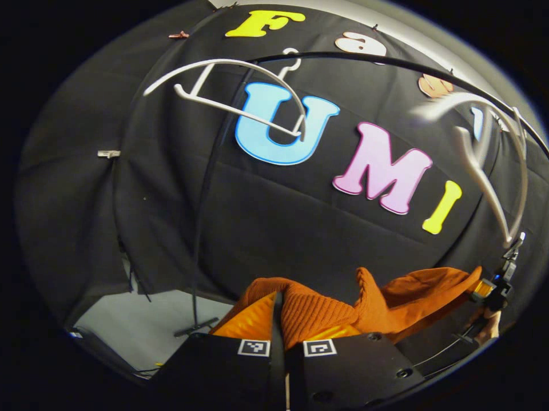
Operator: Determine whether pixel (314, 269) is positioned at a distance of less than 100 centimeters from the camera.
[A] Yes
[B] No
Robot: A
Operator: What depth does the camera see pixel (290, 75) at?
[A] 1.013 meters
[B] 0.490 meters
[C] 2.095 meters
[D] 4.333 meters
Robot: B
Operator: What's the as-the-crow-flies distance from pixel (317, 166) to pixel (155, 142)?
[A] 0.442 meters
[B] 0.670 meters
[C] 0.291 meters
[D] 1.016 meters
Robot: B
